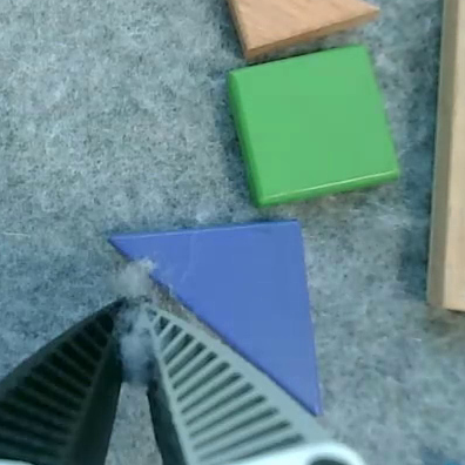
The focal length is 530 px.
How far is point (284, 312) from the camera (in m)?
0.125
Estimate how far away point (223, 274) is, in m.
0.127
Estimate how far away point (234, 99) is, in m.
0.133
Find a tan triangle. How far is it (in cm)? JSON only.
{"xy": [282, 6], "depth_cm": 13.4}
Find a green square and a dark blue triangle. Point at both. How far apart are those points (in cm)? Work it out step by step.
Green square: pixel (308, 112), depth ≈ 13.0 cm
Dark blue triangle: pixel (237, 274), depth ≈ 12.7 cm
Gap in the image plane ≈ 4.3 cm
Depth gap = 13.0 - 12.7 = 0.3 cm
Distance = sqrt(gap in the image plane^2 + depth gap^2) = sqrt(4.3^2 + 0.3^2) = 4.3 cm
